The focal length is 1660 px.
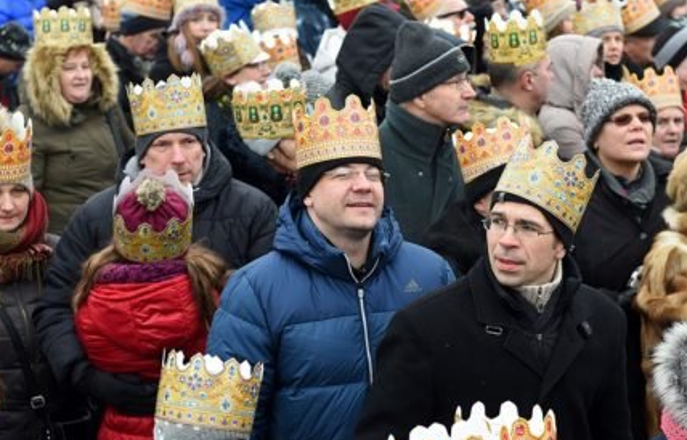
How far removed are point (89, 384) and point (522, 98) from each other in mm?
2880

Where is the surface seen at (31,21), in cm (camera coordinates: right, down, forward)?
(-235, -149, 1259)

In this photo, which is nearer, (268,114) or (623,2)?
(268,114)

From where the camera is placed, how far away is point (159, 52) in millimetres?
10159

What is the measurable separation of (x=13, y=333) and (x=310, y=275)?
1559mm

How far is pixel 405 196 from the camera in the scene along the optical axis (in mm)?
6796

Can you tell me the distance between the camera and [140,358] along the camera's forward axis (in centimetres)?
592

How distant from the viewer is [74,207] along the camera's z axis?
824 centimetres

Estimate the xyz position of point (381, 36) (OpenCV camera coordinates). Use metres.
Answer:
(0.18, -0.88, 7.94)

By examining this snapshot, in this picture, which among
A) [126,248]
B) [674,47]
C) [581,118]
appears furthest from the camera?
[674,47]

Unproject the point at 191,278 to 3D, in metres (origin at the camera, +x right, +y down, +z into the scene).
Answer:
(-0.54, 0.21, 5.93)

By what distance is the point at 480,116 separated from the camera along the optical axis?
7.40 metres

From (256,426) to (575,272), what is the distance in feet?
3.52

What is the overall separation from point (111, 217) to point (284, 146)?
1.65m

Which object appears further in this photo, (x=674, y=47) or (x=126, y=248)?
(x=674, y=47)

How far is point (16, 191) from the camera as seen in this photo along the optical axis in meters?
6.66

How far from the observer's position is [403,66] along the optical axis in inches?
273

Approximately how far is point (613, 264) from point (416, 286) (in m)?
1.49

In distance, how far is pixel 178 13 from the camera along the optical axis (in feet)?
32.1

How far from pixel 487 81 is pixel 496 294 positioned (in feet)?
12.7

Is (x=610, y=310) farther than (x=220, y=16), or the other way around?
(x=220, y=16)

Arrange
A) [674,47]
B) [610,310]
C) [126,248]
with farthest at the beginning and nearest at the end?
[674,47] → [126,248] → [610,310]

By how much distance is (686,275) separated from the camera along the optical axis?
6081mm
